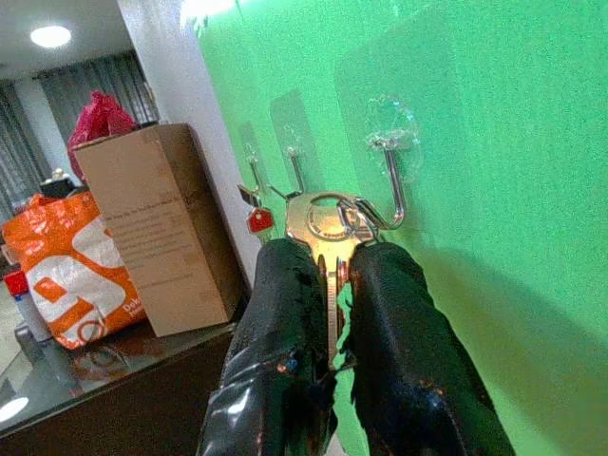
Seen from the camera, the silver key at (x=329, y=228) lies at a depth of 0.103 m.
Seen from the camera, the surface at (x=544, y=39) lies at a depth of 0.062 m.
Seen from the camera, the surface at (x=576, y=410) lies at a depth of 0.081 m.
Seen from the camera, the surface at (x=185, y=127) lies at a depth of 0.764 m.
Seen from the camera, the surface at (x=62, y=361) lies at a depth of 0.817 m.
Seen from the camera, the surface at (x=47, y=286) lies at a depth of 0.795 m.
